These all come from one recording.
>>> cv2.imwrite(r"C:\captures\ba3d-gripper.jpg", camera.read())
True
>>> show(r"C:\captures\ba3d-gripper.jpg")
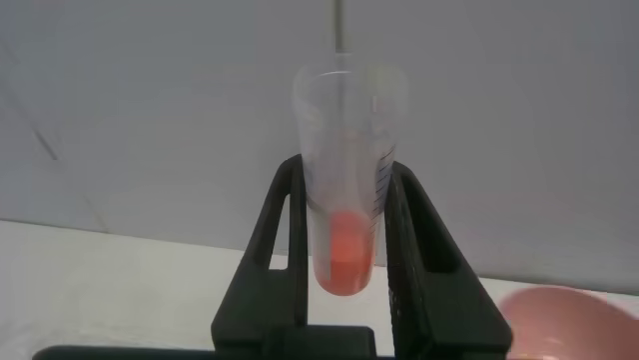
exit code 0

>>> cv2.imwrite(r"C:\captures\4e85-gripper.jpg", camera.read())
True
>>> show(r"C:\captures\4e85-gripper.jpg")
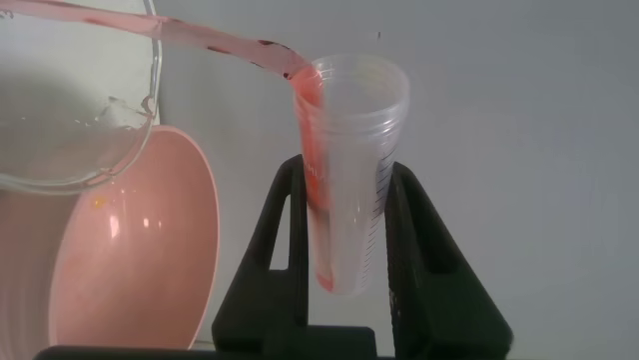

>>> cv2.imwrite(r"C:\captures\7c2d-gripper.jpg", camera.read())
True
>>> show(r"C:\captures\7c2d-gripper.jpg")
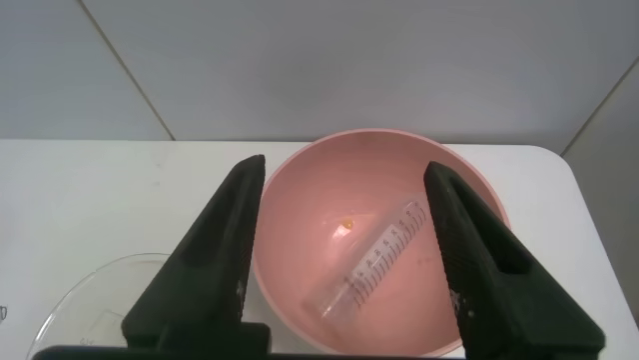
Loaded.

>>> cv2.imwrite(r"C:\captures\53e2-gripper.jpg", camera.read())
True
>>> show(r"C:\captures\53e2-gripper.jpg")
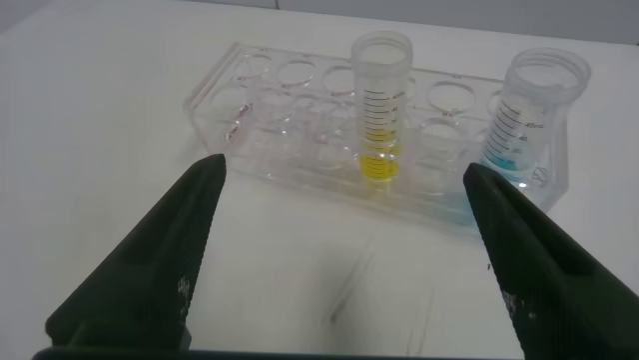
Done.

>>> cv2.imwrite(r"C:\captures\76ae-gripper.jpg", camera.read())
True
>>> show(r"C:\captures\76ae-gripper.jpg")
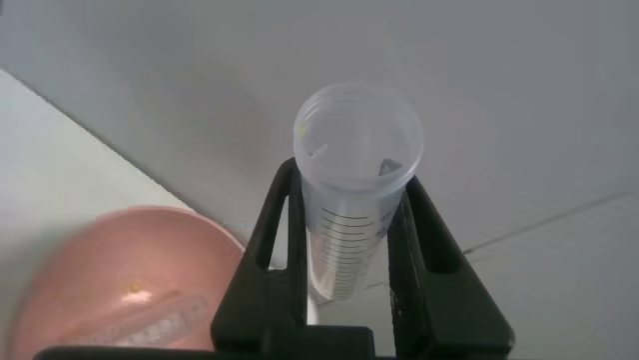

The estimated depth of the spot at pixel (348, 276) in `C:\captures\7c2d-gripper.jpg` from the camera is 230 millimeters.
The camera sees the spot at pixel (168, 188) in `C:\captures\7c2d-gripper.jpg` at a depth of 317 millimeters.
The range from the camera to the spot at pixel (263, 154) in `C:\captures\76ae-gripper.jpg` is 268 millimeters.
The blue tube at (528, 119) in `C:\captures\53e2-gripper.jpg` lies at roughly 157 millimeters from the camera.
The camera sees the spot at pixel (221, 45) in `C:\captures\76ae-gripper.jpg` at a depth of 216 millimeters.
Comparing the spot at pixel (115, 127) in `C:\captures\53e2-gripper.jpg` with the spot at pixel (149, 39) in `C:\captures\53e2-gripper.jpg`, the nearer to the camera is the spot at pixel (115, 127) in `C:\captures\53e2-gripper.jpg`.
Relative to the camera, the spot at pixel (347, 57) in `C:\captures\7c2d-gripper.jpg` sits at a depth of 251 millimeters.
